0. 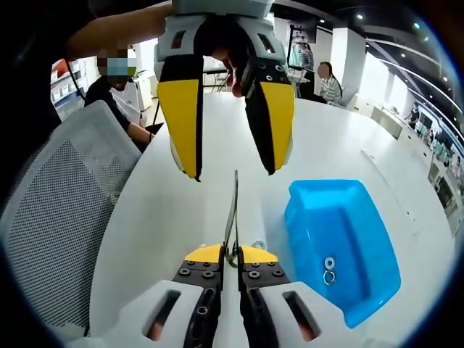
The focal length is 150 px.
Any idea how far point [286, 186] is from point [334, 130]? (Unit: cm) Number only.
33.4
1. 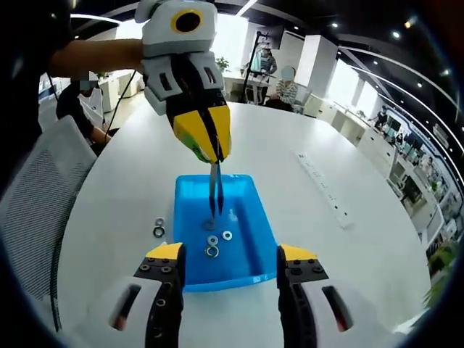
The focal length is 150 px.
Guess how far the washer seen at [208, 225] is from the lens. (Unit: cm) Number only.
22.9
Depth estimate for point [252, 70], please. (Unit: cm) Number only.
151.9
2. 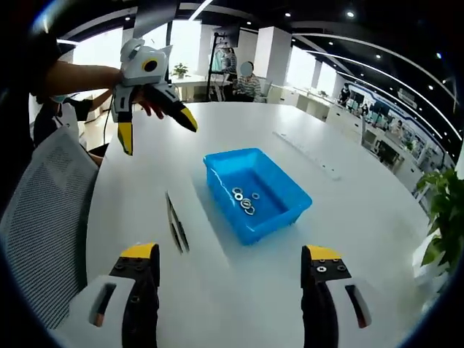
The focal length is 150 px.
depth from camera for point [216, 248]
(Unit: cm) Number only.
19.5
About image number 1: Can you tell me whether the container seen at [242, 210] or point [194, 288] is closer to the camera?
point [194, 288]
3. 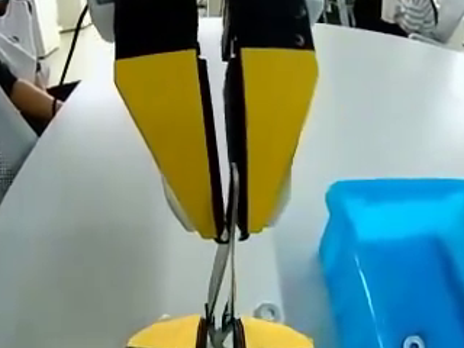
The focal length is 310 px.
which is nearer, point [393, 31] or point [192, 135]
point [192, 135]
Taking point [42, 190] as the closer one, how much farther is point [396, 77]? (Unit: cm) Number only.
21.4
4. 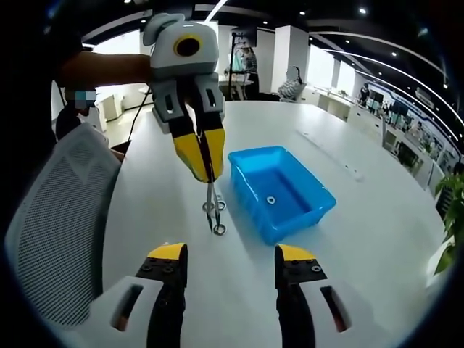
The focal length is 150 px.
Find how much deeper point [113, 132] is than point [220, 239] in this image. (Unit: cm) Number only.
208.8
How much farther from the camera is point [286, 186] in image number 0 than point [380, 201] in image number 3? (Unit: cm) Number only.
5.7
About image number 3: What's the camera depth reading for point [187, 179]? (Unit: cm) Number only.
7.0
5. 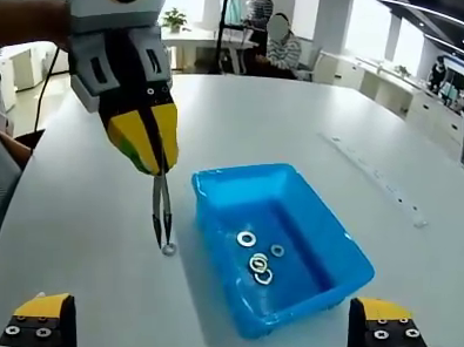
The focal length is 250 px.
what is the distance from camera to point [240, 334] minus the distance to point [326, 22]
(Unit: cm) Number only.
-328.2
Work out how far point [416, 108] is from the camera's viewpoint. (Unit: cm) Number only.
191.4
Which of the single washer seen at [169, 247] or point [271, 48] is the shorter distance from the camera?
single washer seen at [169, 247]
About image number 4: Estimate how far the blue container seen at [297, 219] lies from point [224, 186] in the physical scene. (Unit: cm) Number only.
15.2
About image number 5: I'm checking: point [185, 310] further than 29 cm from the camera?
Nope.
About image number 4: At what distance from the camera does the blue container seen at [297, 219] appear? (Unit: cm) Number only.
16.8
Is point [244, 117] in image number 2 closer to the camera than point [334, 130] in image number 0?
Nope.
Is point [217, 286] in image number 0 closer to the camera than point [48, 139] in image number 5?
Yep.
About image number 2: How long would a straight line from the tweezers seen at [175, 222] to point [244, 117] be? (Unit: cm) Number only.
55.2
